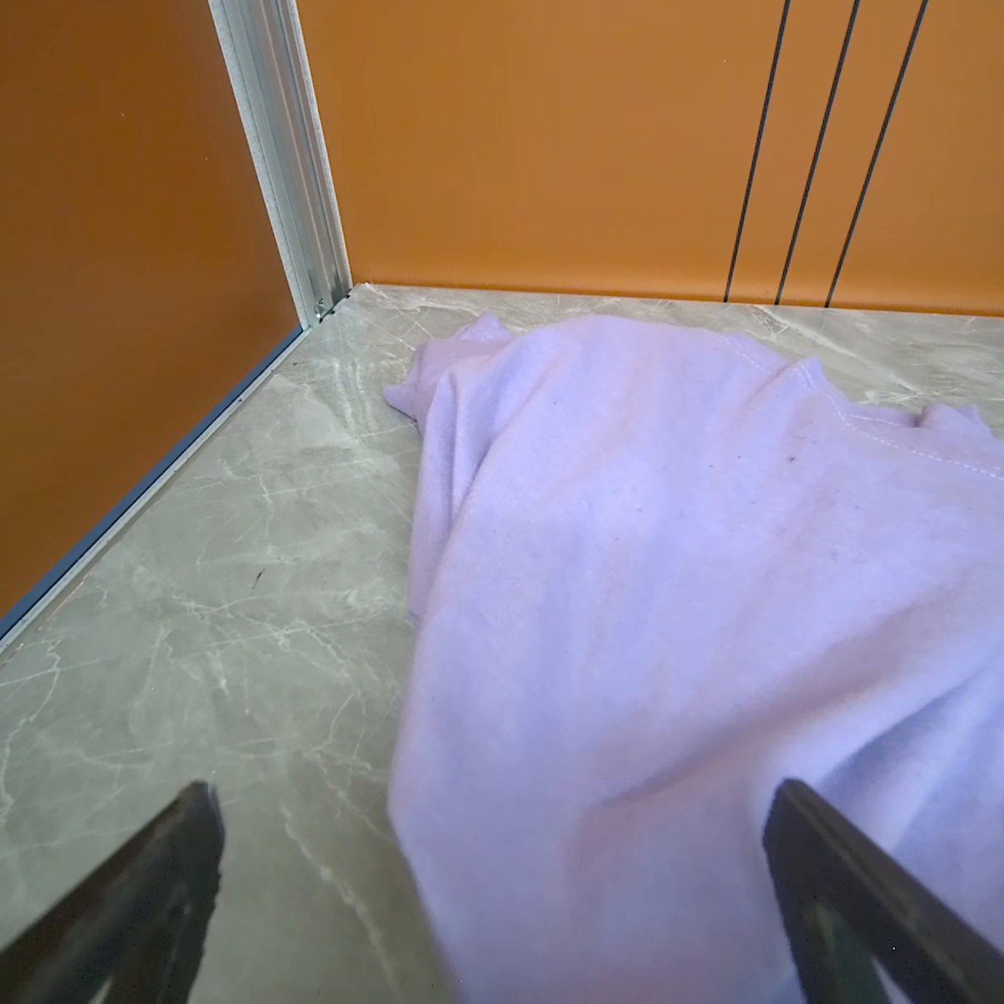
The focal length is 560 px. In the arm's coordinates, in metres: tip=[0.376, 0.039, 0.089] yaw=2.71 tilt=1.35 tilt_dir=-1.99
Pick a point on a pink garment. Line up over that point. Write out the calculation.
Pink garment: at (744, 580)
Spot straight below the gripper: (506, 955)
Gap right in the image ≈ 0.075 m
Gap up in the image ≈ 0.074 m
Image right, in the arm's axes = (cos(yaw), sin(yaw)) = (cos(2.71), sin(2.71)) = (-0.908, 0.418)
Image up, in the arm's axes = (-sin(yaw), cos(yaw)) = (-0.418, -0.908)
Move = gap right × image right + gap up × image up = 0.075 × (-0.908, 0.418) + 0.074 × (-0.418, -0.908) = (-0.099, -0.036) m
Goal = tip + move = (0.376, 0.039) + (-0.099, -0.036) = (0.277, 0.003) m
Length of the move = √((-0.099)² + (-0.036)²) = 0.105 m
Lined up already (within 0.02 m)? 0.105 ≥ 0.02, so no
